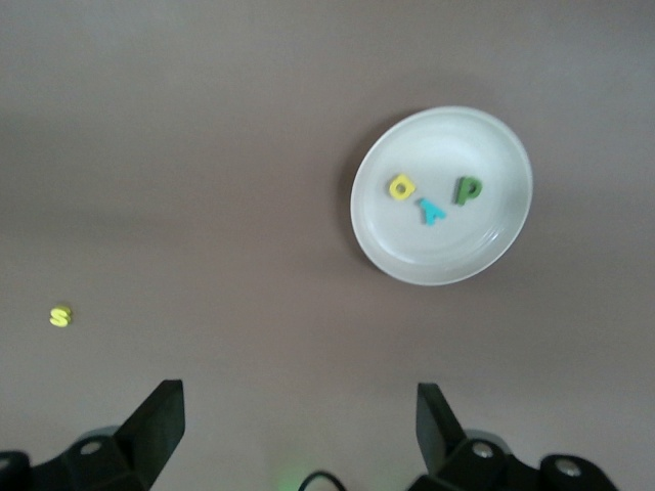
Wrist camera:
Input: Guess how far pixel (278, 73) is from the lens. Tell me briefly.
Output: Estimated at 398 mm.
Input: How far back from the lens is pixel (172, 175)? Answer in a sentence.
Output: It's about 433 mm away.
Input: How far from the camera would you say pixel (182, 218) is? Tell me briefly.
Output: Approximately 451 mm.
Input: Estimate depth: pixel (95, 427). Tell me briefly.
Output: Estimated at 563 mm.
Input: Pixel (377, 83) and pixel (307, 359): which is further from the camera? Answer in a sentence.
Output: Pixel (307, 359) sits farther back.
